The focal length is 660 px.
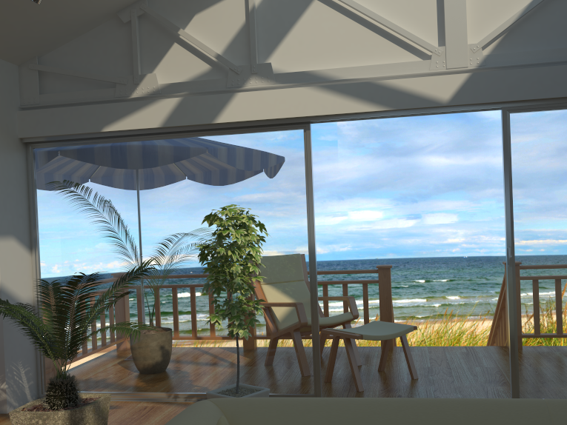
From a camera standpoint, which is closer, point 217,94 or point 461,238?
point 217,94

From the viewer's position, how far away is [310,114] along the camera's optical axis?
453 centimetres

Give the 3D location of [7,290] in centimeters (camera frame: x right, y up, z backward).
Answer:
(-199, -56, -468)

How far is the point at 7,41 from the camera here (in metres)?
4.58

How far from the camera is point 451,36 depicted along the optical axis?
4394 mm

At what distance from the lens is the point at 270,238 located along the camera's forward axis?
4690 millimetres

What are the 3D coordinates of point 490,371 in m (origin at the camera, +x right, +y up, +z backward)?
(1.69, -1.30, -5.34)

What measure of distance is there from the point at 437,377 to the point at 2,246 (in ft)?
11.3

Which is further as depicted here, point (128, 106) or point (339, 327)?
point (339, 327)

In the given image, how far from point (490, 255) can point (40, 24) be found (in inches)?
321

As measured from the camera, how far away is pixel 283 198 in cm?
468

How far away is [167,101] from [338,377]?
2572 mm

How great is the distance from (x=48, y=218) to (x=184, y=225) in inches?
43.1

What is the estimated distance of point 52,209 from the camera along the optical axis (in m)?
5.01

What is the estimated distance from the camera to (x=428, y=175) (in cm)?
1090

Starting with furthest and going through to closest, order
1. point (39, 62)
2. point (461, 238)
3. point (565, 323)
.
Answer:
point (461, 238) → point (39, 62) → point (565, 323)

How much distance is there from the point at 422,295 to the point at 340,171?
247cm

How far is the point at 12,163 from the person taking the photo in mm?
4848

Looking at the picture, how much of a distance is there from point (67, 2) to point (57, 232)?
5.53ft

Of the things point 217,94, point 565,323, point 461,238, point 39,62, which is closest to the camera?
point 565,323

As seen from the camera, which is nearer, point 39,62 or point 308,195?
point 308,195

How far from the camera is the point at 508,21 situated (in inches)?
171

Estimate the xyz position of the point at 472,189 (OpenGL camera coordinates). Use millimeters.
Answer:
(3066, 376, -10745)
